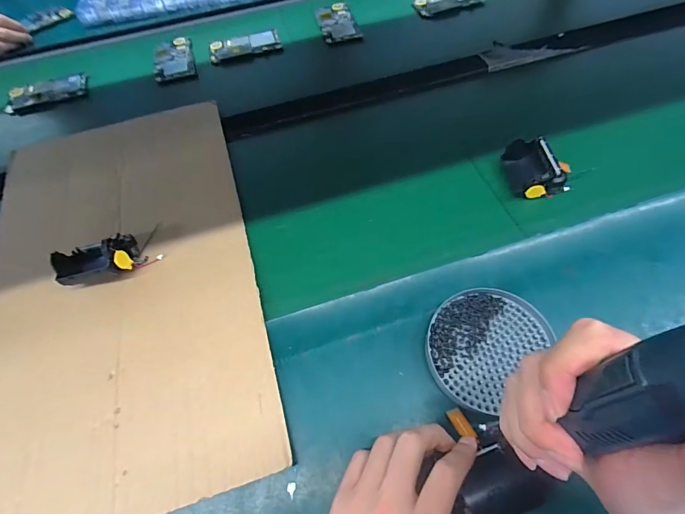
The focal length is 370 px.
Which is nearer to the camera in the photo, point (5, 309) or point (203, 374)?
point (203, 374)

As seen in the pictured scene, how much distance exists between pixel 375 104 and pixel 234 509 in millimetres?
548

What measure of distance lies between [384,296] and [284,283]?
0.117 metres

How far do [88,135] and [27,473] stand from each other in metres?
0.421

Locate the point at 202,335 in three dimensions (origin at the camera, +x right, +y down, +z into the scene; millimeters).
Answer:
(-143, 81, 376)

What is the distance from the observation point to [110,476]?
1.009 ft

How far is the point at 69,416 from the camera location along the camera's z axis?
0.343 meters

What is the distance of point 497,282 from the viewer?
38.6cm

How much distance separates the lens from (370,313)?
376 mm

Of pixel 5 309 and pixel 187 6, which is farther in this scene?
pixel 187 6

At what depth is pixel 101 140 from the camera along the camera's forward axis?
0.516 meters

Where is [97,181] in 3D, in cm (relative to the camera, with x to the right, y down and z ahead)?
(-32.3, -10.0, 48.7)

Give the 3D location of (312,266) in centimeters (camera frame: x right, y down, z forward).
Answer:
(-3.6, 1.2, 44.1)

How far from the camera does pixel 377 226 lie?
47.2 cm

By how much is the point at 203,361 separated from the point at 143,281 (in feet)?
0.426

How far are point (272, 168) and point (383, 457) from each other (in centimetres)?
43.5

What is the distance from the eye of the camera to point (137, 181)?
49.2cm

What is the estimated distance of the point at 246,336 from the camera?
14.54 inches

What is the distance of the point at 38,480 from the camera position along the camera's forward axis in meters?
0.314

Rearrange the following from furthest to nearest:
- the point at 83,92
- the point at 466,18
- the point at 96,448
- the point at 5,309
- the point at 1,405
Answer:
the point at 466,18 > the point at 83,92 > the point at 5,309 > the point at 1,405 > the point at 96,448

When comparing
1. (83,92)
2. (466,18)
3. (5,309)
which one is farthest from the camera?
(466,18)

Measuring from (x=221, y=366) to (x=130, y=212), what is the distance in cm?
25.1

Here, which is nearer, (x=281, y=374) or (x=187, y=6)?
(x=281, y=374)
